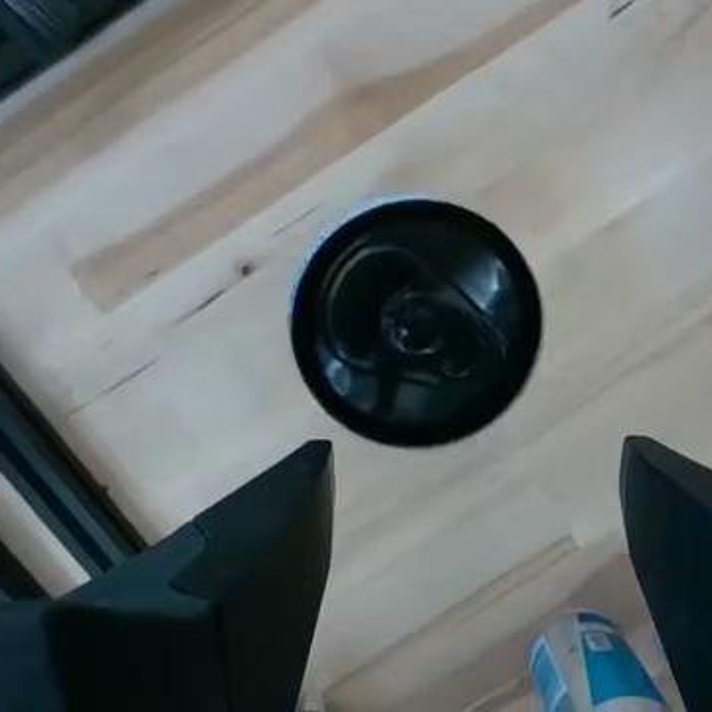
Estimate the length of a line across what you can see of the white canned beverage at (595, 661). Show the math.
Real size ≈ 5.6 cm
Edges: (529, 661), (639, 661)
Size in the image = 639 - 529 = 110 px
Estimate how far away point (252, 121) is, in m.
0.273
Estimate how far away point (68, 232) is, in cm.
27.7
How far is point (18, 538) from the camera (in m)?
0.301
